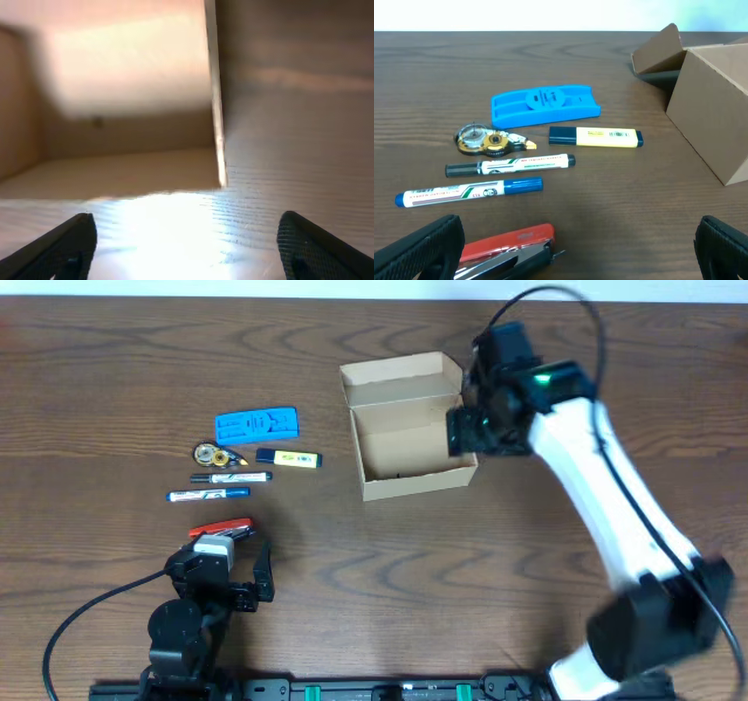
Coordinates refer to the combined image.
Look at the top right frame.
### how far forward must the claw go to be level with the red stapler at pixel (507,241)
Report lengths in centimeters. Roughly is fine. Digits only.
8

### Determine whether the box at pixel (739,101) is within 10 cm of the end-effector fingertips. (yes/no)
no

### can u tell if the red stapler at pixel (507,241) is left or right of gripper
left

